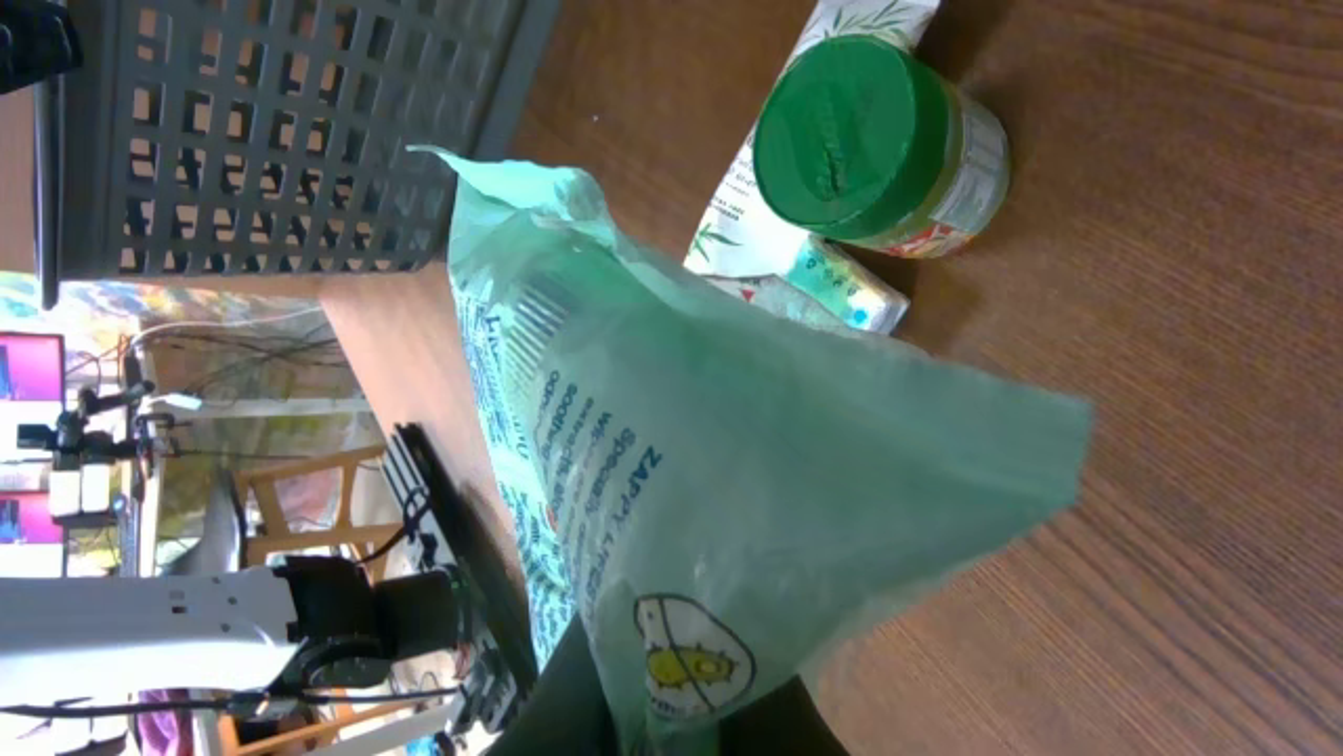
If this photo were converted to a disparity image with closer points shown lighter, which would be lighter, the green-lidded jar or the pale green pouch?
the pale green pouch
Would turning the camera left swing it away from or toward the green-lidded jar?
away from
